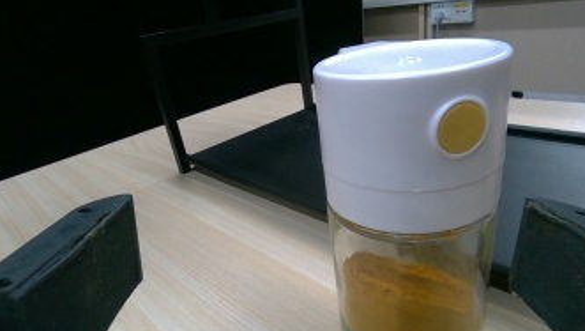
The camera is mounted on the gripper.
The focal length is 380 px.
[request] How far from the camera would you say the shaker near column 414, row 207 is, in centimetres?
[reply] 10.9 centimetres
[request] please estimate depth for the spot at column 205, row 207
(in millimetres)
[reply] 304 millimetres
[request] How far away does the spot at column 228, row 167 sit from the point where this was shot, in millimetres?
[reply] 352 millimetres
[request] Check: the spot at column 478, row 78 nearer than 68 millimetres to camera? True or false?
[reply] False
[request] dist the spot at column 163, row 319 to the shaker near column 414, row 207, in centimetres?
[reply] 15.3 centimetres
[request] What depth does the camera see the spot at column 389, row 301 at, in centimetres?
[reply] 12.6 centimetres
